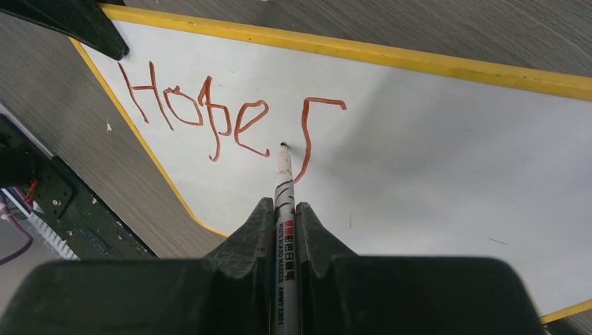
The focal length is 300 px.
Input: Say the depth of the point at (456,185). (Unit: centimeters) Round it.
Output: Estimated at 16 cm.
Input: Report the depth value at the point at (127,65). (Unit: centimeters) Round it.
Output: The point at (127,65) sits about 19 cm away.
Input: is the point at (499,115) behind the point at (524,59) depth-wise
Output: no
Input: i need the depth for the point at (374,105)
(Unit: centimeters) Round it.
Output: The point at (374,105) sits about 14 cm away.
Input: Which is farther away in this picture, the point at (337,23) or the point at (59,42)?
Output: The point at (59,42), it's more distant.
